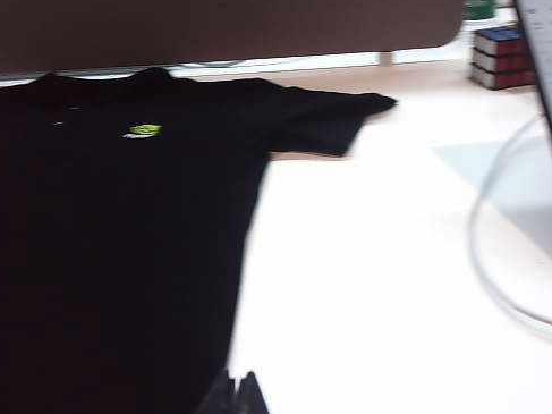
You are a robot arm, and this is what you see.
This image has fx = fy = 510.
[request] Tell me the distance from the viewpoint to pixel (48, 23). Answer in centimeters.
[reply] 69.3cm.
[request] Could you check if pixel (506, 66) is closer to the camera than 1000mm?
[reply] Yes.
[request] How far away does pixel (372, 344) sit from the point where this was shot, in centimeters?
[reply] 29.3cm.
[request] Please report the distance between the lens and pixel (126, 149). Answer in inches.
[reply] 21.1in.
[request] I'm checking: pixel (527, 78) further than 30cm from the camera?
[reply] Yes.
